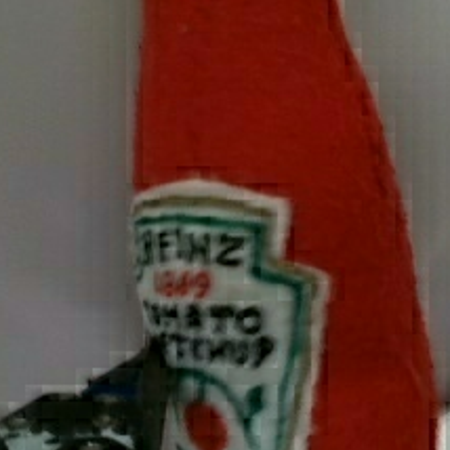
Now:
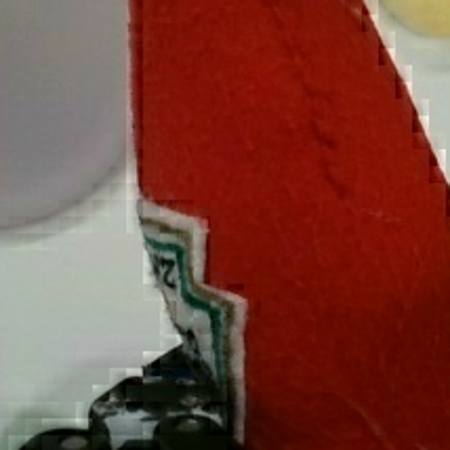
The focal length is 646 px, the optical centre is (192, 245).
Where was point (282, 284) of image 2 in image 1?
moved
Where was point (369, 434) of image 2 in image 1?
moved
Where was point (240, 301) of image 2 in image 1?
moved
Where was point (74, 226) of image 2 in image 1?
out of view
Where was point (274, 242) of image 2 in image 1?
moved
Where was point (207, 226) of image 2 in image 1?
moved
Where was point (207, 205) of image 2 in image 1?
moved
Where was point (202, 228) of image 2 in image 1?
moved
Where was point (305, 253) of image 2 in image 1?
moved
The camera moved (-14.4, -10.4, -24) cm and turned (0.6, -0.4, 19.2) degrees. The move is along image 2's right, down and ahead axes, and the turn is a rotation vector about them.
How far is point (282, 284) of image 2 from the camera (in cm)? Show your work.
In image 1: it moved, so can't triangulate
Depth ≈ 13.7 cm
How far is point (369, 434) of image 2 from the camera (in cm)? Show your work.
In image 1: it moved, so can't triangulate
Depth ≈ 13.7 cm
